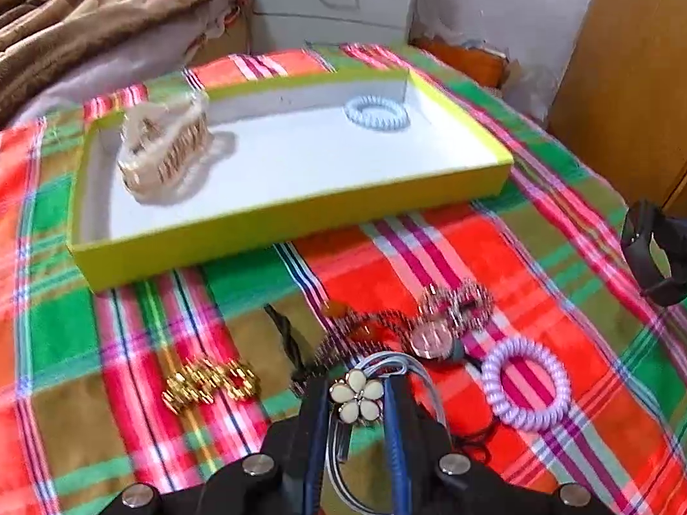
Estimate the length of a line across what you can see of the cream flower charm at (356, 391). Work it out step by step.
Actual span ~ 1.7 cm
Opposite edges: (354, 422), (358, 369)
Span in the image = sqrt((358 - 354)**2 + (422 - 369)**2) = 53 px
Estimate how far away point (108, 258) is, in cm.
17.0
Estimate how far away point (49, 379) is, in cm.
14.9
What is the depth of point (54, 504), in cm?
11.6
